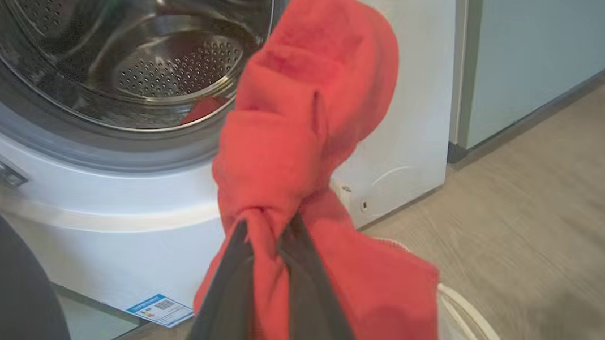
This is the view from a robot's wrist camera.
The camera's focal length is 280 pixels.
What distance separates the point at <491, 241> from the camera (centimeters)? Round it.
Depth: 49 centimeters.
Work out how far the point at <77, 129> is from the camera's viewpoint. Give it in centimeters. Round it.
Around 28 centimeters.
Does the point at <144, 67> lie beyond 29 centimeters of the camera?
yes
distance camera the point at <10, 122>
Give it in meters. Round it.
It's roughly 0.23 meters from the lens.
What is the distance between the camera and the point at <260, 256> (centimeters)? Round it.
I'd say 8 centimeters.
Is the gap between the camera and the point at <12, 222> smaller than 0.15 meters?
no
